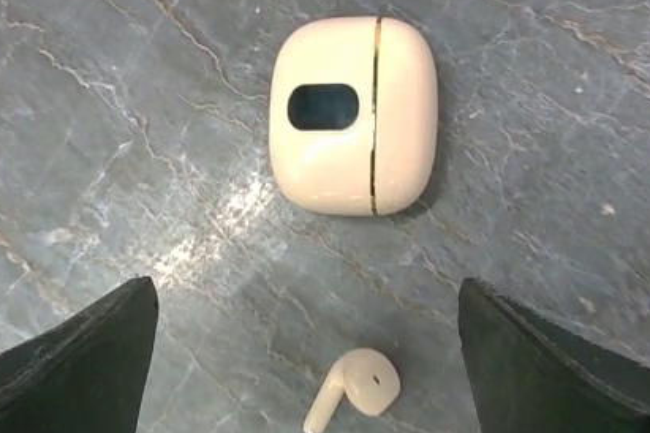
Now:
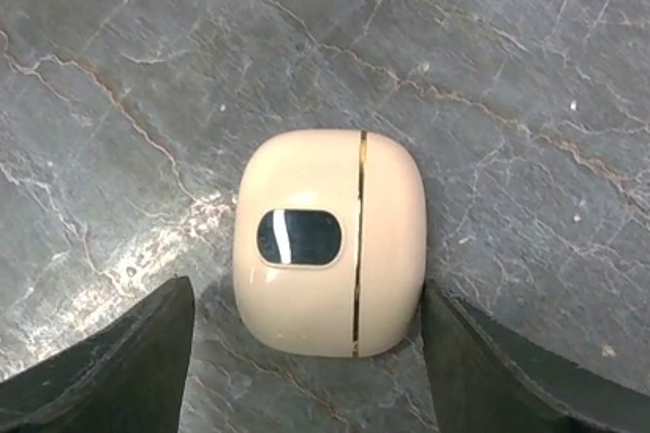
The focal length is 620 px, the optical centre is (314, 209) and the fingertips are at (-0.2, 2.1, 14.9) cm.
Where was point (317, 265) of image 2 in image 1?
[338, 130]
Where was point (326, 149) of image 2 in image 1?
[345, 32]
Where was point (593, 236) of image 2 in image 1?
[594, 105]
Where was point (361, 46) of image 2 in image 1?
out of view
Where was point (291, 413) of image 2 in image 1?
[322, 270]
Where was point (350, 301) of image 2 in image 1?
[367, 161]
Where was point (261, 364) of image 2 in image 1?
[295, 229]
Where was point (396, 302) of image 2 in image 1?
[409, 165]
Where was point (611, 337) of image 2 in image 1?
[611, 197]
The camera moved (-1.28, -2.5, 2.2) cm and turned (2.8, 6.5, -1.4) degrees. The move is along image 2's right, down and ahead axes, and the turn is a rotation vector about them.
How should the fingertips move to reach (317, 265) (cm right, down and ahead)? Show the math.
In image 1: (338, 130)
Lens distortion: small
With the camera's turn undone = (338, 130) rotated by (-2.8, -6.5, 1.4) degrees = (269, 160)
Disparity in y = 160 - 265 = -105 px
Pixels from centre = 160 - 209 = -49 px
Depth = (focal length · move down - pixels from centre · move ahead) / disparity = (620 · (-2.5) - (-49) · 2.2) / (-105) = (-1550 - (-107.8)) / (-105) = -1442.2 / (-105) = 13.7 cm
Right of the camera = (x - centre x) · depth / focal length = (317 - 314) · 13.7 / 620 = 0.1 cm
Down from the camera = (y - centre y) · depth / focal length = (265 - 209) · 13.7 / 620 = 1.2 cm
From the fingertips = (right, down, depth) - fingertips = (0.1, 1.2, 13.7) - (-0.2, 2.1, 14.9) = (0.3, -0.9, -1.2) cm
Between the fingers? maybe
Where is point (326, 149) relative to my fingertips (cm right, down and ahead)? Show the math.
In image 1: (345, 32)
Lens distortion: small
With the camera's turn undone = (345, 32) rotated by (-2.8, -6.5, 1.4) degrees = (279, 64)
Disparity in y = 64 - 149 = -85 px
Pixels from centre = 64 - 209 = -145 px
Depth = (focal length · move down - pixels from centre · move ahead) / disparity = (620 · (-2.5) - (-145) · 2.2) / (-85) = (-1550 - (-319)) / (-85) = -1231 / (-85) = 14.5 cm
Right of the camera = (x - centre x) · depth / focal length = (326 - 314) · 14.5 / 620 = 0.3 cm
Down from the camera = (y - centre y) · depth / focal length = (149 - 209) · 14.5 / 620 = -1.4 cm
From the fingertips = (right, down, depth) - fingertips = (0.3, -1.4, 14.5) - (-0.2, 2.1, 14.9) = (0.5, -3.5, -0.4) cm
Between the fingers? no
